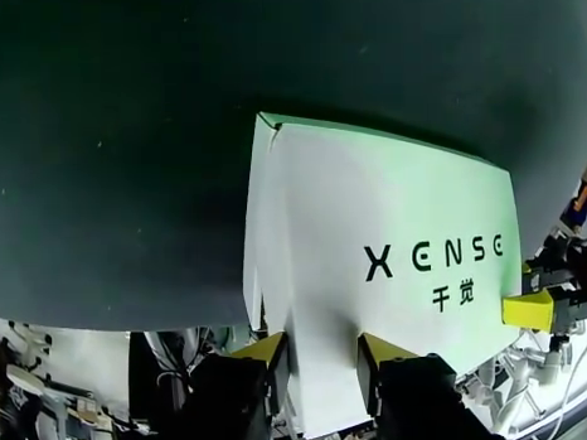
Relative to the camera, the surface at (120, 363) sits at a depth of 146.1 cm.
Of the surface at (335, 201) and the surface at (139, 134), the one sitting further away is the surface at (139, 134).
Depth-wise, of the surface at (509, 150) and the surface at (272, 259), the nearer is the surface at (272, 259).
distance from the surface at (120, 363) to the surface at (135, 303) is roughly 198.7 cm
